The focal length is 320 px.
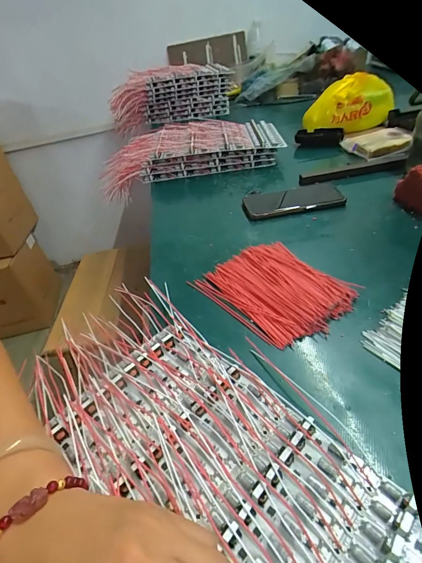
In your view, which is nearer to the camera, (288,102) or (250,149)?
(250,149)

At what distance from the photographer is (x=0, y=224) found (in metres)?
1.20

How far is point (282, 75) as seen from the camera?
0.99 m

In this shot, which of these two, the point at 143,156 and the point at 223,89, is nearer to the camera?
the point at 143,156

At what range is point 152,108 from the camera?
3.525ft

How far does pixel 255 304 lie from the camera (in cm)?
36.0

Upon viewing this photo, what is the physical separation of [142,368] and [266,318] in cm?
13.7

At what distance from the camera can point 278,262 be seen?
39.9 centimetres

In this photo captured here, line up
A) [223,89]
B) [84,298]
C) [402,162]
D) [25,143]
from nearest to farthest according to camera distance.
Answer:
[402,162]
[84,298]
[223,89]
[25,143]

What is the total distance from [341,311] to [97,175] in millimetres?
1244

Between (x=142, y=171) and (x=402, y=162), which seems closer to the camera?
(x=402, y=162)

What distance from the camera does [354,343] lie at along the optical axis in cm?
31.8

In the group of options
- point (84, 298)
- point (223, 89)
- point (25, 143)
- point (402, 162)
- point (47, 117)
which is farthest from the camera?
point (47, 117)

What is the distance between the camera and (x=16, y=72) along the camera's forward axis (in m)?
1.37

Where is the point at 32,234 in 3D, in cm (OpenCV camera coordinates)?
(-81.2, -21.3, 146.5)

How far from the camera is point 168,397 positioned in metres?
0.29

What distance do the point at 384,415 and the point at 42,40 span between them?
161.9 cm

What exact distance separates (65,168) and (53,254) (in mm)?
483

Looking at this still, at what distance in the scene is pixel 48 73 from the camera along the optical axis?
132.2cm

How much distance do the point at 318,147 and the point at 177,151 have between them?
316 mm

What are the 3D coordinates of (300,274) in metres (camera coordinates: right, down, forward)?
(0.105, -0.009, 0.378)

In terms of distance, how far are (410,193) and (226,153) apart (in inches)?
14.07

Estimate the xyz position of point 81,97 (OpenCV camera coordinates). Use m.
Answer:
(-0.521, -0.740, 1.295)
